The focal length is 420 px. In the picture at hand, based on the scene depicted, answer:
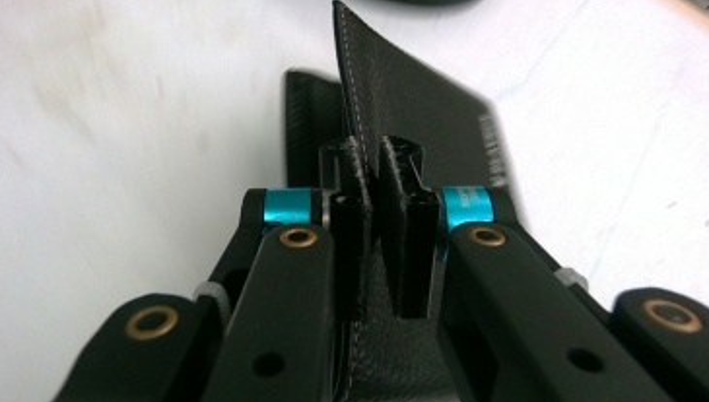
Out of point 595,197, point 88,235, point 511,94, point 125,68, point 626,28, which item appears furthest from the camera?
point 626,28

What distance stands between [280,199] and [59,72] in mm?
145

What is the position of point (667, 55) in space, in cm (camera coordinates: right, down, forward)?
(20.2, -9.5, 28.1)

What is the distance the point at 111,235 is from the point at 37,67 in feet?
0.286

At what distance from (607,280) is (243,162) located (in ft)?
0.527

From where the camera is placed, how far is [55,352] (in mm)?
123

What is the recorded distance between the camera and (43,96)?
163mm

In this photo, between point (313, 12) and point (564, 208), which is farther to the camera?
point (313, 12)

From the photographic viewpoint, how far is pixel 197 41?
0.640 ft

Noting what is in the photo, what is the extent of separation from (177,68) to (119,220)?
0.252 ft

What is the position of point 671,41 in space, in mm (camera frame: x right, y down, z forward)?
(212, -107, 291)

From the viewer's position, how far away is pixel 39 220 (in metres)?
0.140

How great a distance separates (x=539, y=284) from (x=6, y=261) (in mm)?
157

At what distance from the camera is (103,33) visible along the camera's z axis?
185 mm

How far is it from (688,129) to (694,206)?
0.057m

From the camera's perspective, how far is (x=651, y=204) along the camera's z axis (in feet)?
0.696

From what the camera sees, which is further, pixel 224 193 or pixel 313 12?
pixel 313 12

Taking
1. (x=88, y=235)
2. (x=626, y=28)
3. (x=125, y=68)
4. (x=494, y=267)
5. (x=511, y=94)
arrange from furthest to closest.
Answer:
(x=626, y=28) → (x=511, y=94) → (x=125, y=68) → (x=88, y=235) → (x=494, y=267)

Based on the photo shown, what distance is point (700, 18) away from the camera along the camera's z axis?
0.316m

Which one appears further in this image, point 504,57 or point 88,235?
point 504,57

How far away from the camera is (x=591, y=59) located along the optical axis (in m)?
0.260

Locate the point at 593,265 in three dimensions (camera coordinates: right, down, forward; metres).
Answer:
(0.102, 0.028, 0.186)

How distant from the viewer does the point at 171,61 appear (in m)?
0.186
